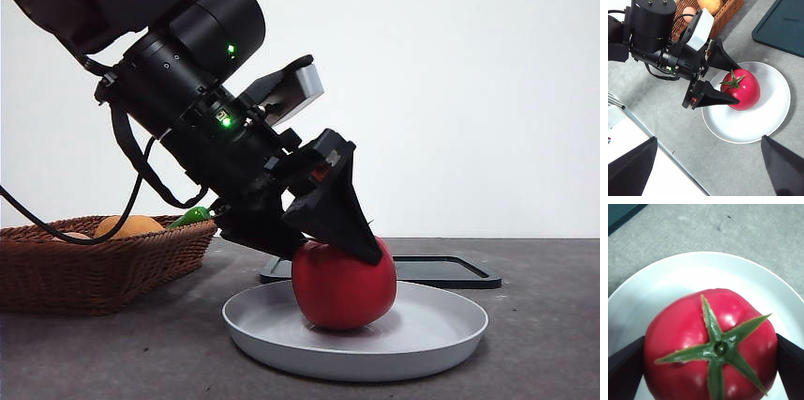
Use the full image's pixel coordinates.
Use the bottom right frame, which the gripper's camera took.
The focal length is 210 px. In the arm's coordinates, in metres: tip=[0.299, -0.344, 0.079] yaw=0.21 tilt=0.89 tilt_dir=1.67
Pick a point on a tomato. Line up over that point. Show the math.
Tomato: pixel (710, 350)
Going straight down, the gripper lands at: (712, 340)
Gap right in the image ≈ -0.003 m
Gap up in the image ≈ -0.012 m
Image right, in the arm's axes = (cos(yaw), sin(yaw)) = (cos(0.21), sin(0.21)) = (0.978, 0.208)
Image up, in the arm's axes = (-sin(yaw), cos(yaw)) = (-0.208, 0.978)
Move = gap right * image right + gap up * image up = -0.003 * (0.978, 0.208) + (-0.012) * (-0.208, 0.978) = (0.000, -0.012) m
Target = tip + move = (0.299, -0.344) + (0.000, -0.012) = (0.299, -0.356) m
Length of the move = sqrt(0.000^2 + (-0.012)^2) = 0.012 m
Lined up already (within 0.02 m)? 0.012 < 0.02, so yes
